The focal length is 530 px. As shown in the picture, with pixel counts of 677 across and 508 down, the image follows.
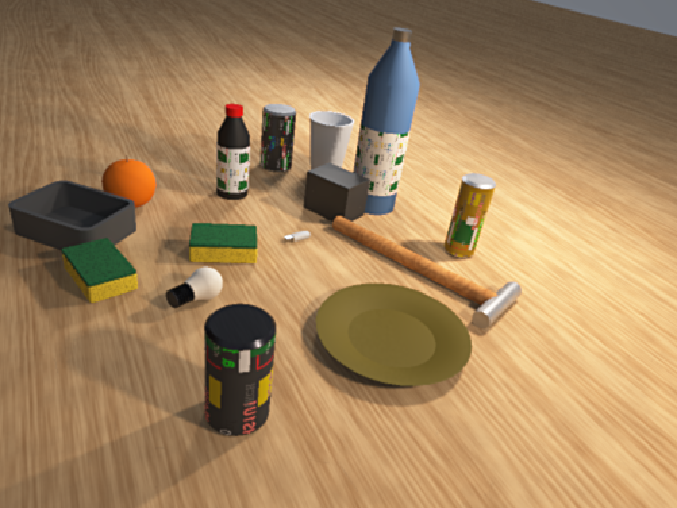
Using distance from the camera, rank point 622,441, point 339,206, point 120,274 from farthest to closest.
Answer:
point 339,206, point 120,274, point 622,441

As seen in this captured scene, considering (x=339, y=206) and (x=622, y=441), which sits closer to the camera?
(x=622, y=441)

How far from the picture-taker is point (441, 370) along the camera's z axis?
63.2 cm

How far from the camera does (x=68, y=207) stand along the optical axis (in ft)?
2.827

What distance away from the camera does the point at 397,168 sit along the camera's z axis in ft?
3.129

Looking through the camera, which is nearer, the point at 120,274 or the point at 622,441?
the point at 622,441

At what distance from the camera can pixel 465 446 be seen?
0.557 m

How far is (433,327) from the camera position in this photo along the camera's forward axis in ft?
2.340

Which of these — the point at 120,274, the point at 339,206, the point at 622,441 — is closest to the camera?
the point at 622,441

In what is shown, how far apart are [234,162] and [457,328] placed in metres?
0.479

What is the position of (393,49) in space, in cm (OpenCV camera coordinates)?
(8.9, -32.8, 86.6)

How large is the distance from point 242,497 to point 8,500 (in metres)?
0.194

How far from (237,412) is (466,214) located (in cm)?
50.3

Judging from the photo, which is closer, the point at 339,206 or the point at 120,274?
the point at 120,274

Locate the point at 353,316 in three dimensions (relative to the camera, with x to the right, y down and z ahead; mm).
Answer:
(20, 84, 713)

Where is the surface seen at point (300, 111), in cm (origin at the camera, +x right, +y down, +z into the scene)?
(-10.2, -38.6, 145.8)

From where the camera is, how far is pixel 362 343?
670 mm

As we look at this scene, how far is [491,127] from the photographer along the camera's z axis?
1.566 metres

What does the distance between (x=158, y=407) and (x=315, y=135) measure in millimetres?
655

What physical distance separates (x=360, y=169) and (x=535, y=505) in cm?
61.7

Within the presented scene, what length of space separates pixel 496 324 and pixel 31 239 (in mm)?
676

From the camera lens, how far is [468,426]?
582 millimetres

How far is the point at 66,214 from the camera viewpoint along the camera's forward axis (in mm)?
843
